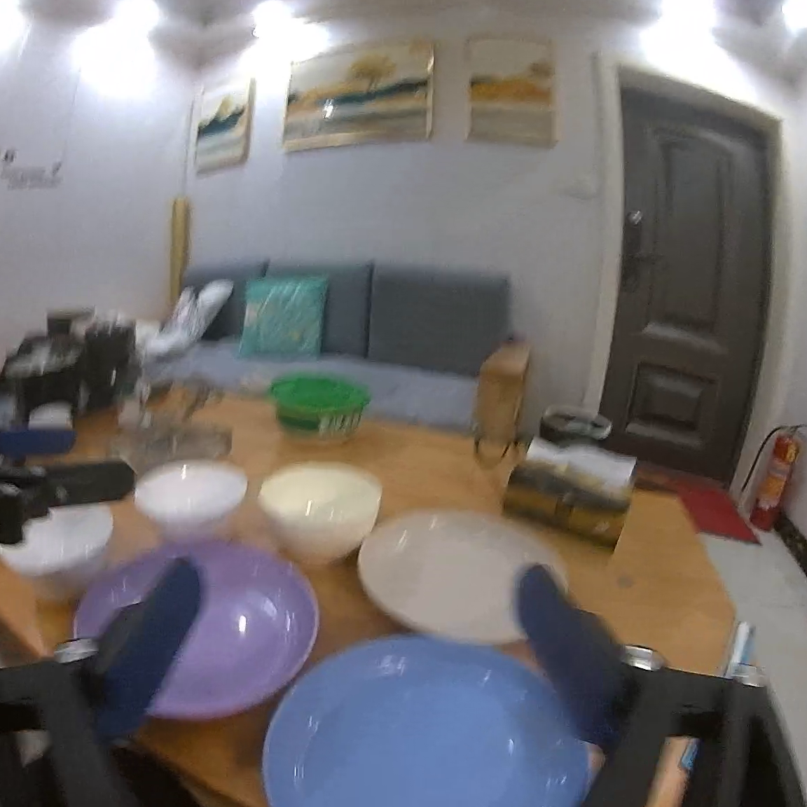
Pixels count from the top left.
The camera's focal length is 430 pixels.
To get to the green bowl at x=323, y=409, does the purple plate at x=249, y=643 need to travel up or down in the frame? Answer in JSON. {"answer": "up"}
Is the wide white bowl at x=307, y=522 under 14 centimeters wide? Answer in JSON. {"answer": true}
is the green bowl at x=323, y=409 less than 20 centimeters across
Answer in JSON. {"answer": true}
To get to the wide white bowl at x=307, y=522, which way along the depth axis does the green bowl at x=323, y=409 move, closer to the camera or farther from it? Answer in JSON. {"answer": "closer"}
